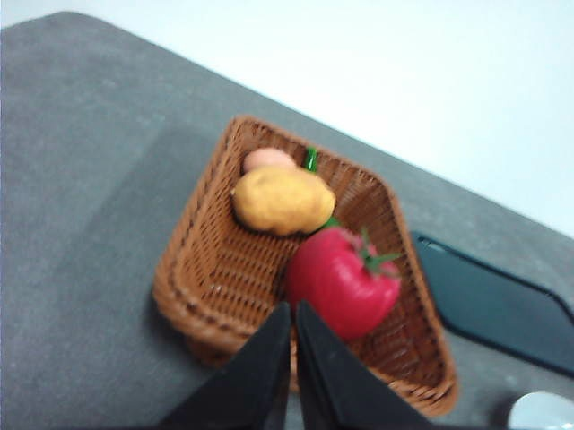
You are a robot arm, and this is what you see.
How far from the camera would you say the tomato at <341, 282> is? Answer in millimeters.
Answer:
267 millimeters
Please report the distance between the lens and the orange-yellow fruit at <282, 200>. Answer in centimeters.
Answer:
34.2 centimeters
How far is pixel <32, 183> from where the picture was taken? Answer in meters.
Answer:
0.308 meters
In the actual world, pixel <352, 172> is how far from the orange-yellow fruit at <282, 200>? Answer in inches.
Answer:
5.8 inches
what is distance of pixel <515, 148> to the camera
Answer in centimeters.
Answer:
78.5 centimeters
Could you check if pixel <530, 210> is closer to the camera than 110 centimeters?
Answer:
Yep
